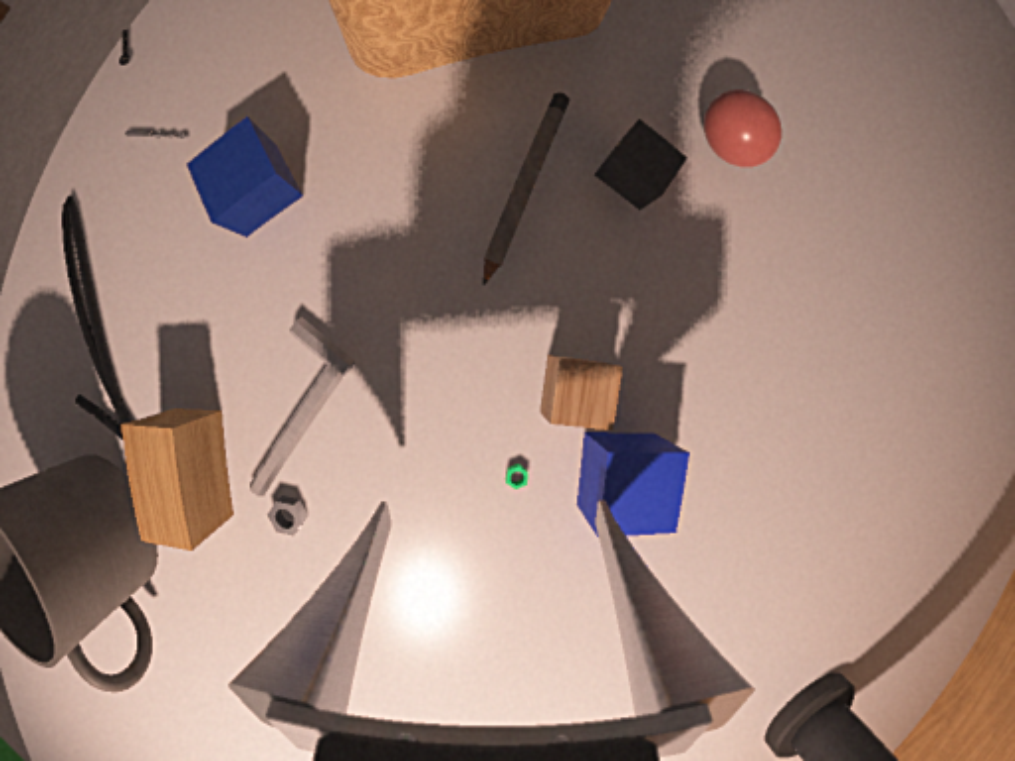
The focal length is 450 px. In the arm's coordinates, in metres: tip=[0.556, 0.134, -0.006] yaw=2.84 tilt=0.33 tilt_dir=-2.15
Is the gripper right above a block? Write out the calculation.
Block: pixel (633, 480)
Spot straight below the gripper: (487, 484)
Gap right in the image ≈ 0.056 m
Gap up in the image ≈ 0.010 m
Image right, in the arm's axes = (cos(yaw), sin(yaw)) = (cos(2.84), sin(2.84)) = (-0.955, 0.297)
Image up, in the arm's axes = (-sin(yaw), cos(yaw)) = (-0.297, -0.955)
Move = gap right × image right + gap up × image up = 0.056 × (-0.955, 0.297) + 0.010 × (-0.297, -0.955) = (-0.056, 0.007) m
Target = tip + move = (0.556, 0.134) + (-0.056, 0.007) = (0.500, 0.141) m
Distance to move = √((-0.056)² + 0.007²) = 0.056 m
Lined up (within 0.02 m)? 0.056 ≥ 0.02, so no
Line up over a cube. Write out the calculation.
Cube: pixel (579, 393)
Spot straight below the gripper: (487, 484)
Gap right in the image ≈ 0.035 m
Gap up in the image ≈ 0.045 m
Image right, in the arm's axes = (cos(yaw), sin(yaw)) = (cos(2.84), sin(2.84)) = (-0.955, 0.297)
Image up, in the arm's axes = (-sin(yaw), cos(yaw)) = (-0.297, -0.955)
Move = gap right × image right + gap up × image up = 0.035 × (-0.955, 0.297) + 0.045 × (-0.297, -0.955) = (-0.047, -0.033) m
Target = tip + move = (0.556, 0.134) + (-0.047, -0.033) = (0.509, 0.101) m
Distance to move = √((-0.047)² + (-0.033)²) = 0.057 m
Lined up to begin with (within 0.02 m)? 0.057 ≥ 0.02, so no
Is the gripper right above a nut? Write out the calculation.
Nut: pixel (516, 468)
Spot straight below the gripper: (487, 484)
Gap right in the image ≈ 0.013 m
Gap up in the image ≈ 0.008 m
Image right, in the arm's axes = (cos(yaw), sin(yaw)) = (cos(2.84), sin(2.84)) = (-0.955, 0.297)
Image up, in the arm's axes = (-sin(yaw), cos(yaw)) = (-0.297, -0.955)
Move = gap right × image right + gap up × image up = 0.013 × (-0.955, 0.297) + 0.008 × (-0.297, -0.955) = (-0.015, -0.004) m
Target = tip + move = (0.556, 0.134) + (-0.015, -0.004) = (0.541, 0.130) m
Distance to move = √((-0.015)² + (-0.004)²) = 0.016 m
Lined up (within 0.02 m)? 0.016 < 0.02, so yes
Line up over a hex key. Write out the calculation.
Hex key: pixel (308, 405)
Spot straight below the gripper: (487, 484)
Gap right in the image ≈ -0.077 m
Gap up in the image ≈ 0.040 m
Image right, in the arm's axes = (cos(yaw), sin(yaw)) = (cos(2.84), sin(2.84)) = (-0.955, 0.297)
Image up, in the arm's axes = (-sin(yaw), cos(yaw)) = (-0.297, -0.955)
Move = gap right × image right + gap up × image up = -0.077 × (-0.955, 0.297) + 0.040 × (-0.297, -0.955) = (0.062, -0.061) m
Target = tip + move = (0.556, 0.134) + (0.062, -0.061) = (0.618, 0.073) m
Distance to move = √(0.062² + (-0.061)²) = 0.087 m
Lined up to begin with (within 0.02 m)? 0.087 ≥ 0.02, so no
